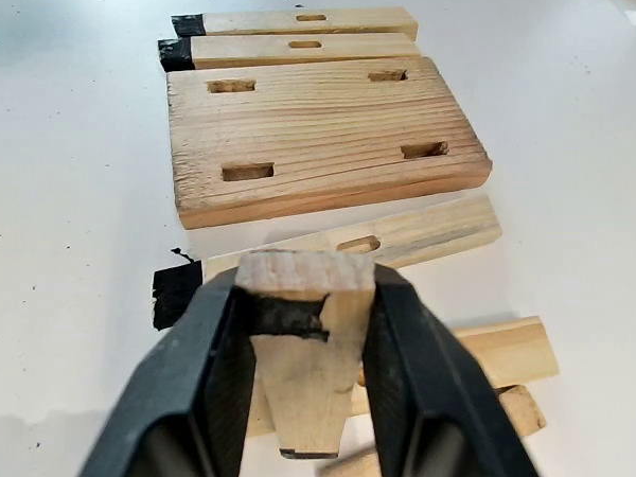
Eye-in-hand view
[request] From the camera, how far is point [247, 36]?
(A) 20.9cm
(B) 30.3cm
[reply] (B) 30.3cm
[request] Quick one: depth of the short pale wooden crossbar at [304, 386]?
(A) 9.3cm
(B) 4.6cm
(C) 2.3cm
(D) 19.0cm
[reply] (A) 9.3cm
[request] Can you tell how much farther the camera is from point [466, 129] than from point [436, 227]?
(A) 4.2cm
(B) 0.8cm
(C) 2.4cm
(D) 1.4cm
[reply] (A) 4.2cm
